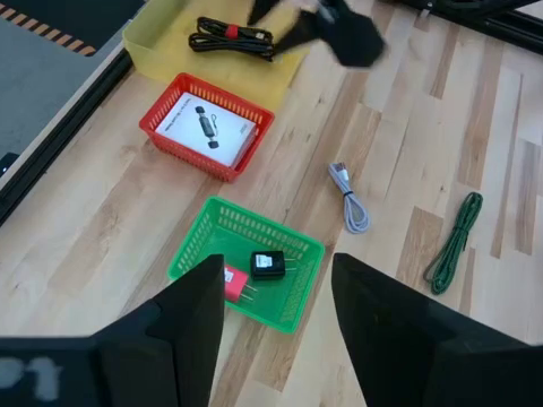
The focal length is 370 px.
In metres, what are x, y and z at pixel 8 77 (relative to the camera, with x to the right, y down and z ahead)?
(-1.111, -0.533, 1.471)

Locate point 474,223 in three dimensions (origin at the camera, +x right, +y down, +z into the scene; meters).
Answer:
(0.296, 0.029, 0.551)

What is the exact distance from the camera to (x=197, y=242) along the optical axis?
0.444 meters

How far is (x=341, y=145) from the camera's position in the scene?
22.72 inches

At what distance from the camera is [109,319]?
41.5 cm

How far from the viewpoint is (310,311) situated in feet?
1.503

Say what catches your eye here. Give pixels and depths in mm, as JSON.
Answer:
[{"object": "white printed card", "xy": [210, 126], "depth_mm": 509}, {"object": "yellow bin", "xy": [181, 46], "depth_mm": 615}]

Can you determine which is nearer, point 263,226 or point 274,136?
point 263,226

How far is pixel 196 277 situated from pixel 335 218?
44.8 centimetres

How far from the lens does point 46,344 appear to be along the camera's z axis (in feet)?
0.110

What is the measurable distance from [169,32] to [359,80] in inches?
13.38

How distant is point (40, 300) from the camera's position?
41.0cm

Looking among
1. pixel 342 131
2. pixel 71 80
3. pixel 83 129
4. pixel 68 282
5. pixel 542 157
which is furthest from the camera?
pixel 71 80

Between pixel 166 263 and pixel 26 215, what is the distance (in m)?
0.193

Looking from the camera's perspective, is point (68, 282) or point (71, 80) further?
point (71, 80)

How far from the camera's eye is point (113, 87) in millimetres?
555

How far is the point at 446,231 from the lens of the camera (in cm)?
53.8

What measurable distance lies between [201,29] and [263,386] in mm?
560
